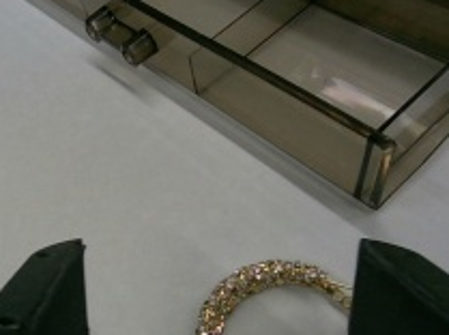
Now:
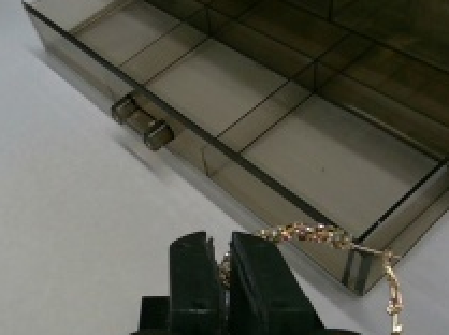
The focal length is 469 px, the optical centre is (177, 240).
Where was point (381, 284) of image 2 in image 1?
[398, 195]
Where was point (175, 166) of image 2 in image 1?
[159, 86]
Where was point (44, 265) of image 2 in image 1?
[12, 195]
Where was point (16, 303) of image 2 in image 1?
out of view
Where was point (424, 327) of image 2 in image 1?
out of view
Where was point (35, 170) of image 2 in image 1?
[2, 98]
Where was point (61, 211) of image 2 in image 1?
[31, 139]
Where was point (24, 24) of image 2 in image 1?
out of view
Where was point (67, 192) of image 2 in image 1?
[38, 119]
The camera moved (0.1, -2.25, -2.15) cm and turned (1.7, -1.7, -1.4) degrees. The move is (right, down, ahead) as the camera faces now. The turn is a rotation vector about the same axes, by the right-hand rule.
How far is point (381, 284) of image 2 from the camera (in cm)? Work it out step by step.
Match in image 1: (398, 195)
Lens distortion: small
Corrected for the turn = (398, 195) rotated by (-1.7, 1.7, 1.4) degrees = (416, 214)
Parallax in y = 214 - 284 = -70 px
Pixels from centre = 214 - 240 = -26 px
Depth = (focal length × move down - pixels from centre × move ahead) / parallax = (469 × (-2.25) - (-26) × (-2.15)) / (-70) = (-1055.25 - 55.9) / (-70) = -1111.15 / (-70) = 15.9 cm
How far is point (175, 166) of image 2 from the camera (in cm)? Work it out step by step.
Match in image 1: (159, 86)
Lens distortion: small
Corrected for the turn = (159, 86) rotated by (-1.7, 1.7, 1.4) degrees = (177, 101)
Parallax in y = 101 - 166 = -65 px
Pixels from centre = 101 - 240 = -139 px
Depth = (focal length × move down - pixels from centre × move ahead) / parallax = (469 × (-2.25) - (-139) × (-2.15)) / (-65) = (-1055.25 - 298.85) / (-65) = -1354.1 / (-65) = 20.8 cm
